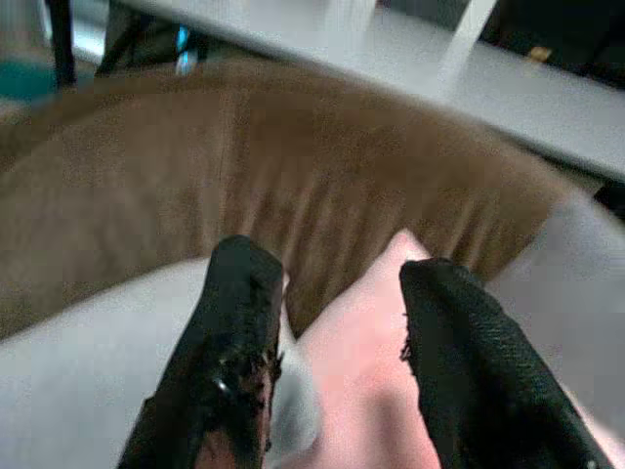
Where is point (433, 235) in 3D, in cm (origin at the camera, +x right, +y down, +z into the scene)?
(14.1, 0.7, 46.8)

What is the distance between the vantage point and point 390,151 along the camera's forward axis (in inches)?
18.66

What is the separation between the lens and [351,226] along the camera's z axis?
480 mm

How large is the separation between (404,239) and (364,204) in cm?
6.6

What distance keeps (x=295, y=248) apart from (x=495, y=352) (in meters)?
0.42

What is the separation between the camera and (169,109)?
1.405ft

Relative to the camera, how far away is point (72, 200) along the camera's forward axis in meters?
0.39

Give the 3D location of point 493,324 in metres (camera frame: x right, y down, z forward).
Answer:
(0.030, 0.016, 0.066)

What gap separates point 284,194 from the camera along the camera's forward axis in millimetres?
472

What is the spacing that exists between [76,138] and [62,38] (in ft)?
1.81

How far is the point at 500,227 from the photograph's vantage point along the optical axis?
1.485 ft

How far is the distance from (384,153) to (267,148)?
13.9cm

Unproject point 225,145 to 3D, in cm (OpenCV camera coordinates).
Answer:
(-10.0, -9.7, 45.0)

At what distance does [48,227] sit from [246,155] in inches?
8.39

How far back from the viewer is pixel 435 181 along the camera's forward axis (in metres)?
0.47

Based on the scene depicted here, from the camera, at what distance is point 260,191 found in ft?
1.54

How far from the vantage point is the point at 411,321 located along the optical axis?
87 mm

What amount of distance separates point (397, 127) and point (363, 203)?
0.327 ft
